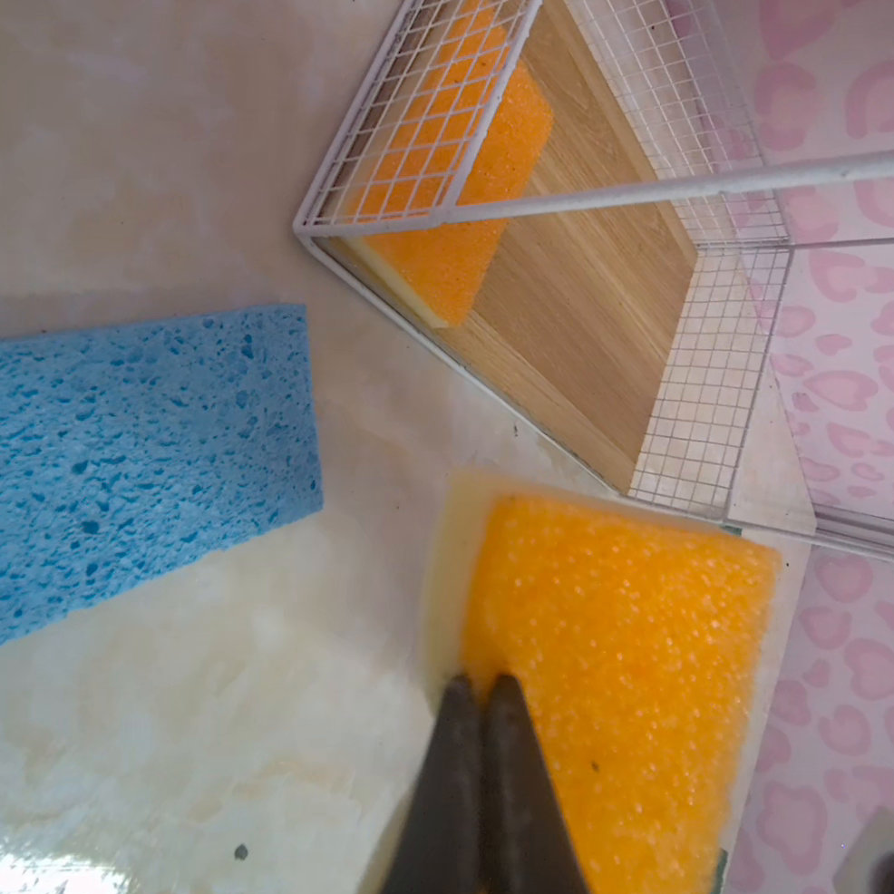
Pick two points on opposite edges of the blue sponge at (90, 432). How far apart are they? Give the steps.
True size ≈ 7.6 cm
Edge pixels: (77, 330), (111, 597)
Apparent size = √((111 - 77)² + (597 - 330)²) = 269 px
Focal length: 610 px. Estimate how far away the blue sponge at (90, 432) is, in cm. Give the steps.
Distance from the camera = focal length × true size / apparent size = 610 × 7.6 / 269 = 17.2 cm
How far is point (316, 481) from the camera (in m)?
0.236
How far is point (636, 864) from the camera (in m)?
0.098
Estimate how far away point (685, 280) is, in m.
0.462
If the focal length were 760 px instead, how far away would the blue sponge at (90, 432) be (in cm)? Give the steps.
Distance from the camera = focal length × true size / apparent size = 760 × 7.6 / 269 = 21.5 cm
